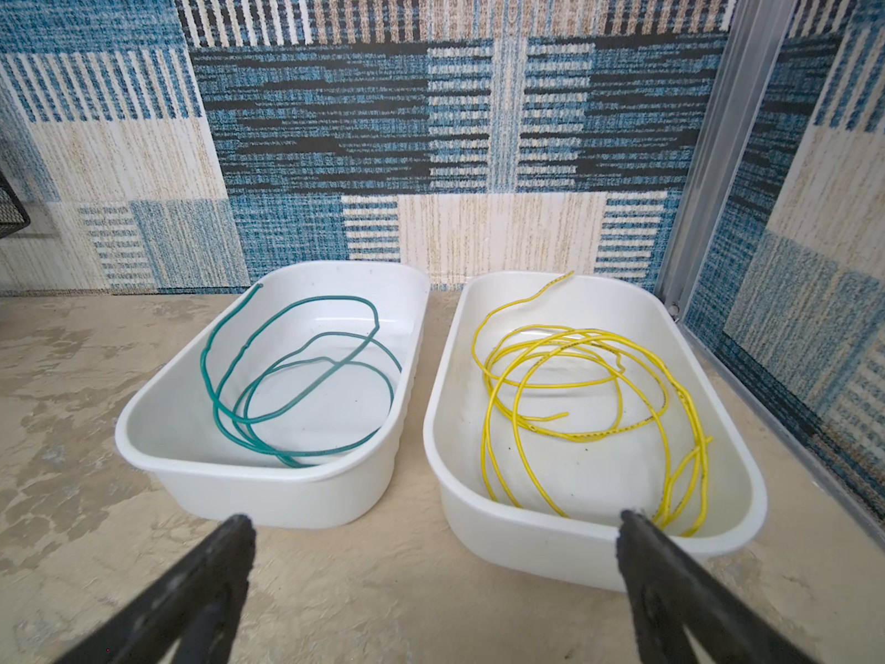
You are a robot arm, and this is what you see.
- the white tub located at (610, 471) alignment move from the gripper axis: 11.9 cm to the right, 10.6 cm down
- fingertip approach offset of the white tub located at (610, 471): 12.0 cm
